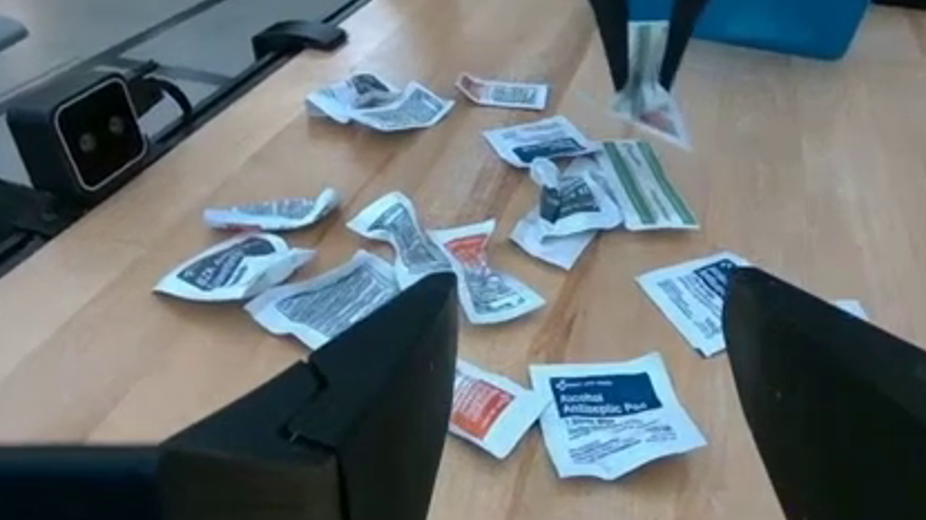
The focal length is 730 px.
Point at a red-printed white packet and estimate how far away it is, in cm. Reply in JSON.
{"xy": [498, 407], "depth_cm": 24.6}
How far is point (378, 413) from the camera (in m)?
0.068
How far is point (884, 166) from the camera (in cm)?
39.3
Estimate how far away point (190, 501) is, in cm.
3.8
